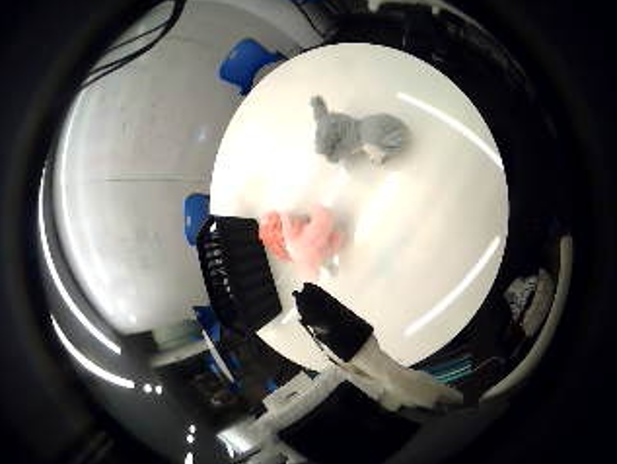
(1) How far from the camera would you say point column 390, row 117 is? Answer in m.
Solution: Close to 0.149 metres.
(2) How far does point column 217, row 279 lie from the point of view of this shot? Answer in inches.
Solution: 20.6 inches from the camera.
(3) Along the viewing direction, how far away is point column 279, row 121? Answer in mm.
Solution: About 348 millimetres.
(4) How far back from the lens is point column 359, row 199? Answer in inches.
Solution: Around 9.8 inches.
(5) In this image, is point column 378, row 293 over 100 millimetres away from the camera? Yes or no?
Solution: yes
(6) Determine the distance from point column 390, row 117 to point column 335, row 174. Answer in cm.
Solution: Close to 14.2 centimetres.
